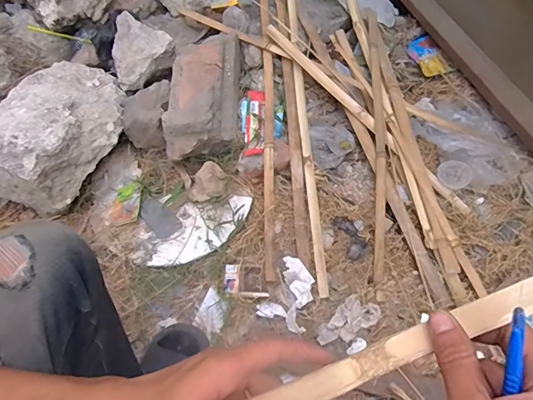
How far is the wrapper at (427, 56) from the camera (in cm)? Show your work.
Opposite edges: (414, 39), (441, 75)
Actual size: about 12.6 cm
Size in the image = sqrt((441 - 414)^2 + (75 - 39)^2) = 45 px
Focal length: about 420 px
Distance = focal length * actual size / size in the image = 420 * 12.6 / 45 = 117.6 cm
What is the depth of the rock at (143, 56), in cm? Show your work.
Opposite edges: (125, 10), (125, 92)
Actual size: about 20.9 cm
Size in the image = 92 - 10 = 82 px
Distance = focal length * actual size / size in the image = 420 * 20.9 / 82 = 107.0 cm
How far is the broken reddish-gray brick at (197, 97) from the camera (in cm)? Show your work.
Opposite edges: (212, 35), (208, 154)
Actual size: about 28.6 cm
Size in the image = sqrt((212 - 208)^2 + (154 - 35)^2) = 119 px
Distance = focal length * actual size / size in the image = 420 * 28.6 / 119 = 100.9 cm
